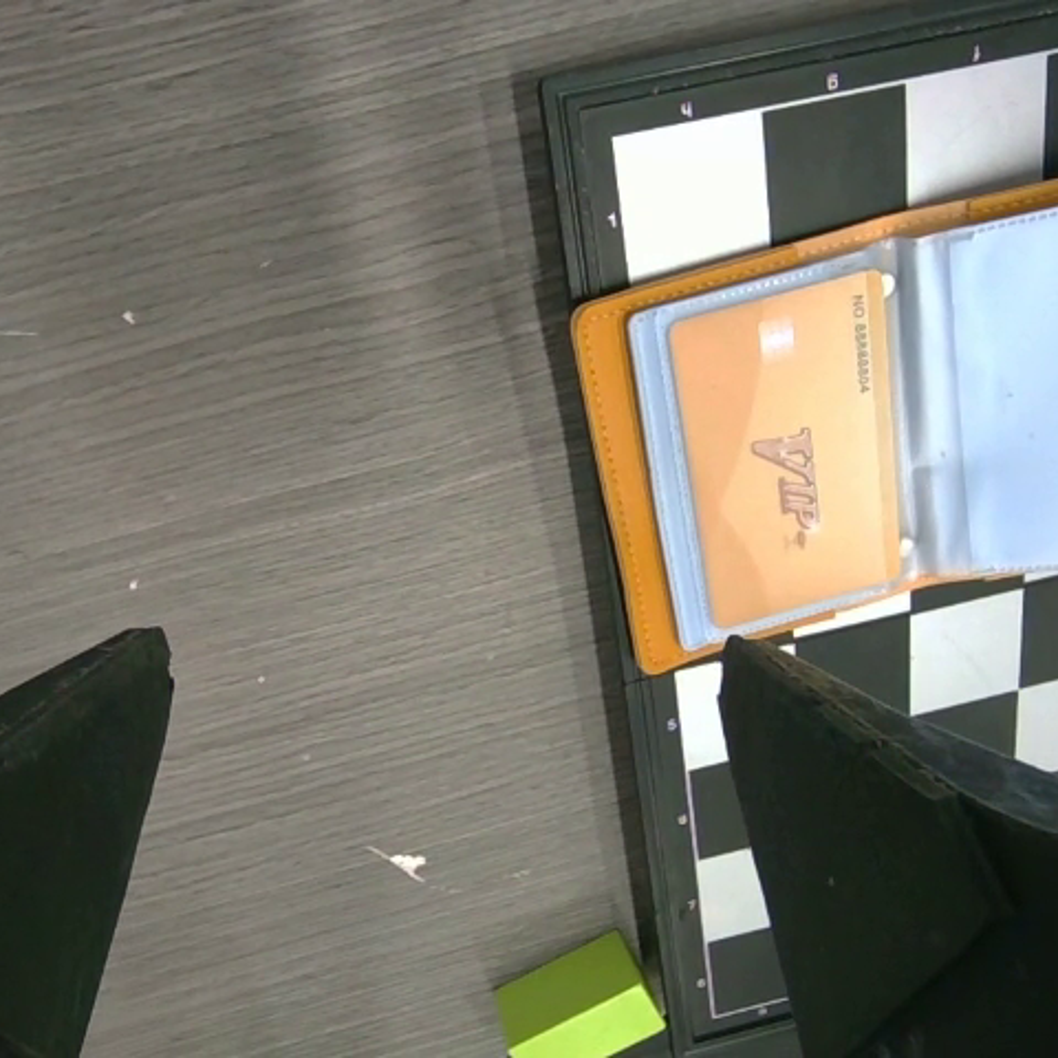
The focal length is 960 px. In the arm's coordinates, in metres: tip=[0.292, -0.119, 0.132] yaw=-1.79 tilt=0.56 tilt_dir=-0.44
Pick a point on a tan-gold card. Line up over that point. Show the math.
Tan-gold card: pixel (779, 358)
Where the gripper would land: (386, 459)
Gap right in the picture ≈ 0.095 m
Gap up in the picture ≈ 0.030 m
Picture right, in the arm's axes = (cos(yaw), sin(yaw)) = (cos(-1.79), sin(-1.79)) = (-0.217, -0.976)
Picture up, in the arm's axes = (-sin(yaw), cos(yaw)) = (0.976, -0.217)
Move = gap right · picture right + gap up · picture up = 0.095 · (-0.217, -0.976) + 0.030 · (0.976, -0.217) = (0.009, -0.099) m
Target = tip + move = (0.292, -0.119) + (0.009, -0.099) = (0.301, -0.218) m
Distance to move = √(0.009² + (-0.099)²) = 0.099 m
Lined up already (within 0.02 m)? 0.099 ≥ 0.02, so no
